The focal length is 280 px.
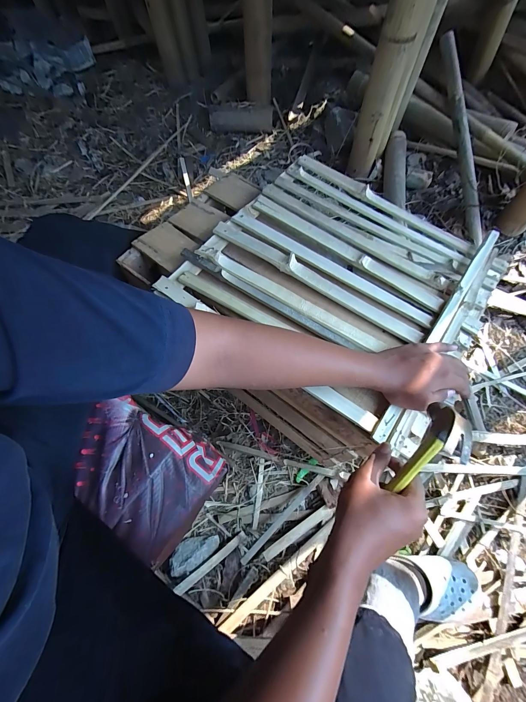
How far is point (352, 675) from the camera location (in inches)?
13.48

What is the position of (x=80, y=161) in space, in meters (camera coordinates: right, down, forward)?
(-0.673, -0.698, 1.040)

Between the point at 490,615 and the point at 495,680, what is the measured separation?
101 millimetres

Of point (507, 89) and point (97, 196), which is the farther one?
point (507, 89)

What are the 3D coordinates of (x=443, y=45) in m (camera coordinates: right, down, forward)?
(0.602, -1.019, 0.939)

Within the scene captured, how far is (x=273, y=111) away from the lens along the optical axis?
3.612 ft

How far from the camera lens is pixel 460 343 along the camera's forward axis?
1.560 feet

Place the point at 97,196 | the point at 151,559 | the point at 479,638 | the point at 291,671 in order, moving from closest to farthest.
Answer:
the point at 291,671 → the point at 151,559 → the point at 479,638 → the point at 97,196

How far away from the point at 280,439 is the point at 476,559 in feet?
1.695

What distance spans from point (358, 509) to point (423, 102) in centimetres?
129.9

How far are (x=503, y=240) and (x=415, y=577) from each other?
1043 millimetres

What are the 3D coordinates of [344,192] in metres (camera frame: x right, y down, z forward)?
(0.180, -0.351, 0.623)

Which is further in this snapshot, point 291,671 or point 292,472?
point 292,472

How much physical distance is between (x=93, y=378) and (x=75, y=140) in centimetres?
128.3

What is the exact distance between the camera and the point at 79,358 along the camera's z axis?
209mm

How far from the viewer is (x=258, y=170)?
107.4 centimetres

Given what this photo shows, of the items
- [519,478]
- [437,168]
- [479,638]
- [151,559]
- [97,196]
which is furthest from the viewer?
[437,168]

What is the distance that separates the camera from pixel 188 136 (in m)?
1.120

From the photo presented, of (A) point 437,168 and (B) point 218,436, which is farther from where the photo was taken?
(A) point 437,168

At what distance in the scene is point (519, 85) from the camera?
3.701 ft

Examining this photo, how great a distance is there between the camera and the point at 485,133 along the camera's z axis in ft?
3.136

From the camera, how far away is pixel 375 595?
1.629ft

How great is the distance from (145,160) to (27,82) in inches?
22.27
